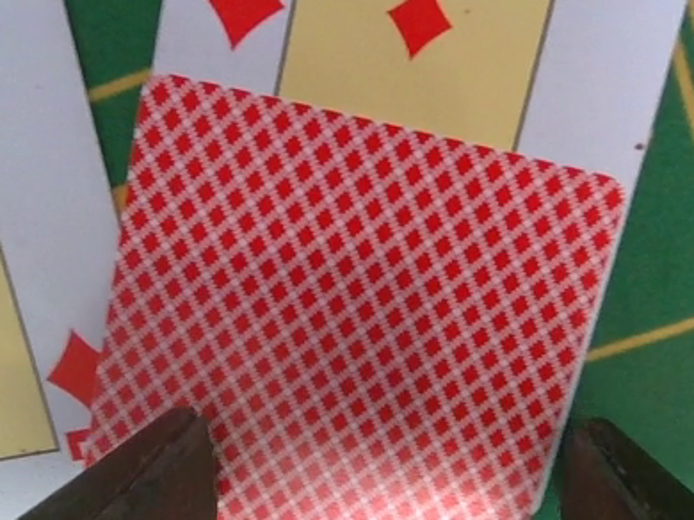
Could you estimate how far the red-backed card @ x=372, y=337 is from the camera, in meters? approx. 0.093 meters
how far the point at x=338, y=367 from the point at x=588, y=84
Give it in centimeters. approx. 4.9 centimeters
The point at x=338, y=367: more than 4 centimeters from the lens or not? yes
